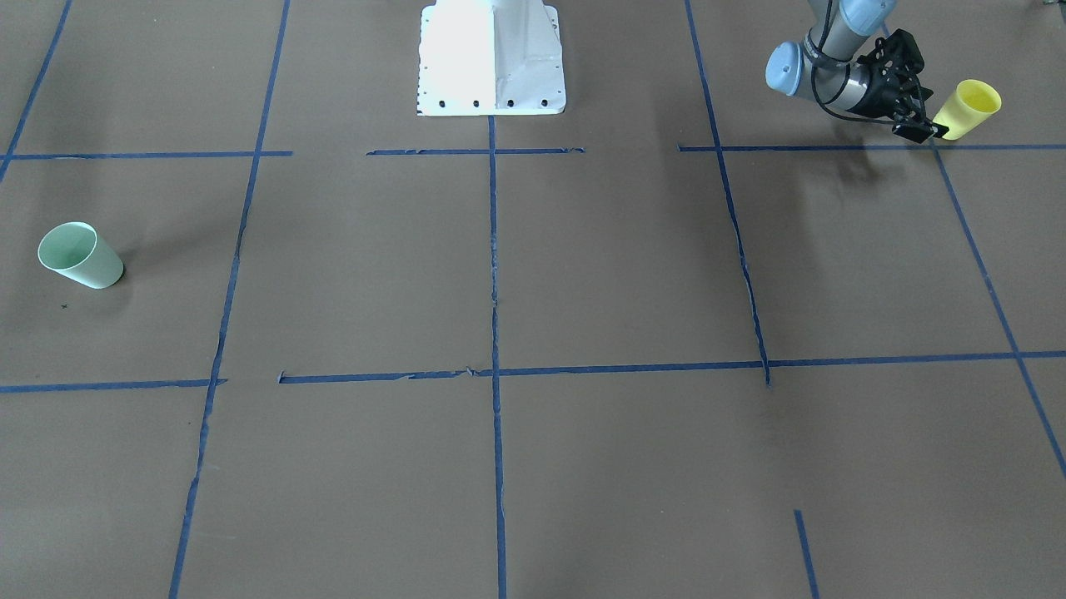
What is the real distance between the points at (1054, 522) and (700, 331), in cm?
52.9
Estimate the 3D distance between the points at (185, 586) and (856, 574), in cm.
84.9
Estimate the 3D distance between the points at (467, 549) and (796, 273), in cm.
65.0
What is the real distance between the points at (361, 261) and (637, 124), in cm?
54.2
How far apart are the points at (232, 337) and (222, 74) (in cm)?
51.5
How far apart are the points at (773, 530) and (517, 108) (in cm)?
77.9
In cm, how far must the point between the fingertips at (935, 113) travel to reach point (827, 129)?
17.1
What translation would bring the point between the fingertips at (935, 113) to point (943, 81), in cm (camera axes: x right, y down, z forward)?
9.0, -9.8, 10.7
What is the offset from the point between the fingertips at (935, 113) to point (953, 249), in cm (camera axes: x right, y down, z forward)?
-0.2, 24.3, -4.6
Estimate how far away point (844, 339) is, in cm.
88.1
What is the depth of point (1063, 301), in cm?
92.3
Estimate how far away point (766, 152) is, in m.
1.02
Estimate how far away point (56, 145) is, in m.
0.96
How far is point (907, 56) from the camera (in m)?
0.88
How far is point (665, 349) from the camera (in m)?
0.86
